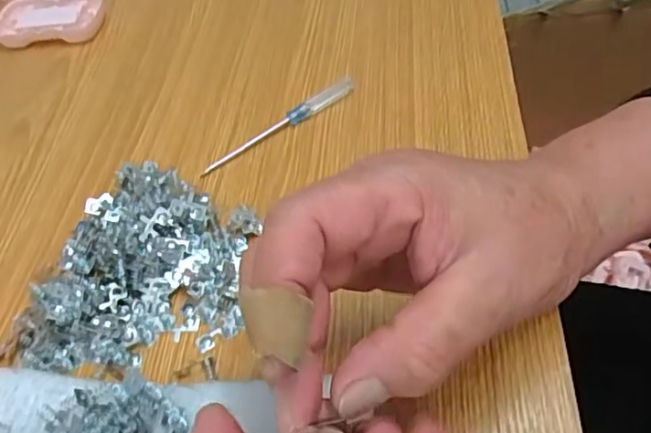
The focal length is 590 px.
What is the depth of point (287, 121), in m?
0.385
